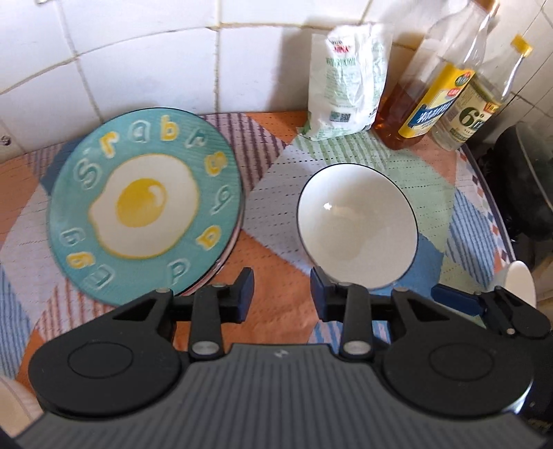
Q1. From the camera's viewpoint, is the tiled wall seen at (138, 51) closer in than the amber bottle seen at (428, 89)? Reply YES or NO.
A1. YES.

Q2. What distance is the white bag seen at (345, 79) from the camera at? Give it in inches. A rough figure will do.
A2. 9in.

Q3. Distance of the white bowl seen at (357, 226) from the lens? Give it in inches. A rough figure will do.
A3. 10in.

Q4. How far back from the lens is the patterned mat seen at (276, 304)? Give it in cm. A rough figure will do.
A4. 23cm.

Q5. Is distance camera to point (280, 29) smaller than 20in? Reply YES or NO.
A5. YES.

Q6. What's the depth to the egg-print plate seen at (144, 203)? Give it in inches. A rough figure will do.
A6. 9in.

